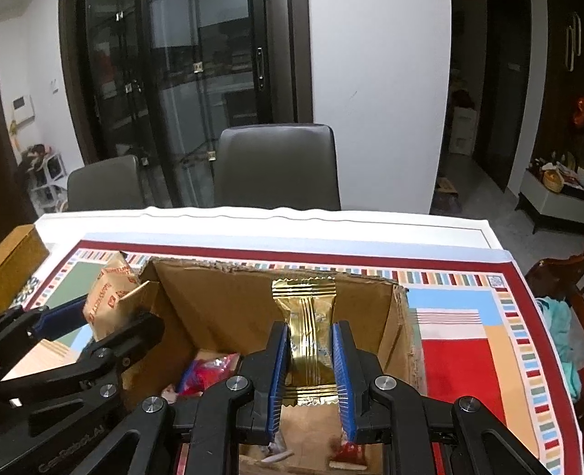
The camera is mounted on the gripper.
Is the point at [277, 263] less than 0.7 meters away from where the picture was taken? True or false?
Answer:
True
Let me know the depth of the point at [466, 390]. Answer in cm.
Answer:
24.6 centimeters
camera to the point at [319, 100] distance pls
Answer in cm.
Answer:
112.4 centimeters
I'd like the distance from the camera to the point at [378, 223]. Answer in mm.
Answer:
535 millimeters
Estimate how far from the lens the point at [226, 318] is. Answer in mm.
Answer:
274 millimeters
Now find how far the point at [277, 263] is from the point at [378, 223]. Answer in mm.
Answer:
218 millimeters
